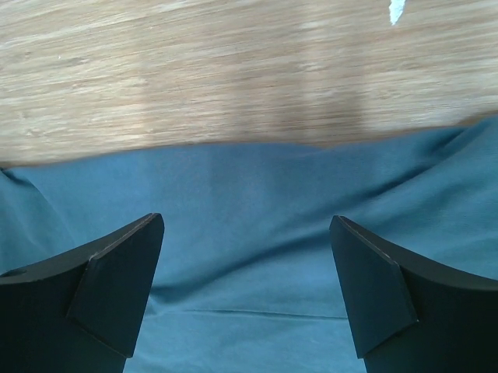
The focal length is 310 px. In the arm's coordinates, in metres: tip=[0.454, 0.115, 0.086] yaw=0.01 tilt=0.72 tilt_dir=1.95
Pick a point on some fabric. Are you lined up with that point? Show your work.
Fabric: at (246, 299)
Spot straight below the gripper: (276, 193)
Error right in the picture ≈ -0.023 m
Error up in the picture ≈ -0.089 m
Picture right, in the arm's axes = (cos(yaw), sin(yaw)) = (cos(0.01), sin(0.01)) = (1.000, 0.010)
Picture up, in the arm's axes = (-sin(yaw), cos(yaw)) = (-0.010, 1.000)
Move = error right × picture right + error up × picture up = -0.023 × (1.000, 0.010) + (-0.089) × (-0.010, 1.000) = (-0.022, -0.089) m
Target = tip + move = (0.454, 0.115) + (-0.022, -0.089) = (0.432, 0.026) m
Length of the move = √((-0.022)² + (-0.089)²) = 0.092 m
Lined up (within 0.02 m)? 0.092 ≥ 0.02, so no
